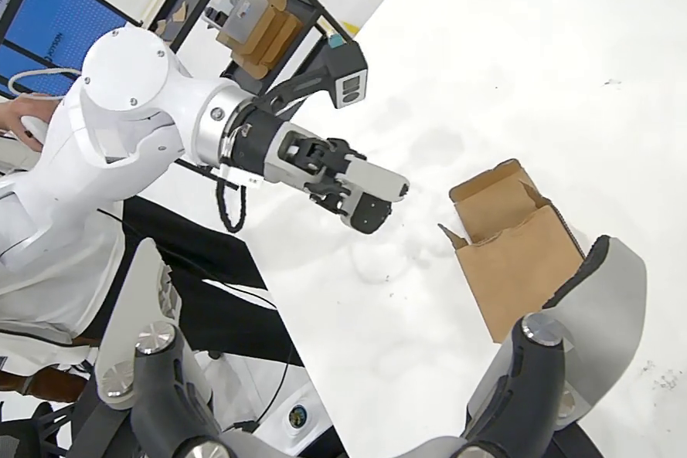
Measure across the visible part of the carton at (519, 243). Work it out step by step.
Real span ≈ 8.7 cm
Opposite edges: (463, 272), (564, 220)
Span in the image = √((564 - 463)² + (272 - 220)²) = 114 px
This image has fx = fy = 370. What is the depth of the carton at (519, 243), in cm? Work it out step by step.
Depth = focal length × real span / span in the image = 370 × 8.7 / 114 = 28.2 cm
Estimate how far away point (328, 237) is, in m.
0.521
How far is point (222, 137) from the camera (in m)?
0.308
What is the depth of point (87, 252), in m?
0.669
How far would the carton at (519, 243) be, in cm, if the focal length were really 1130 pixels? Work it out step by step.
Depth = focal length × real span / span in the image = 1130 × 8.7 / 114 = 86.2 cm
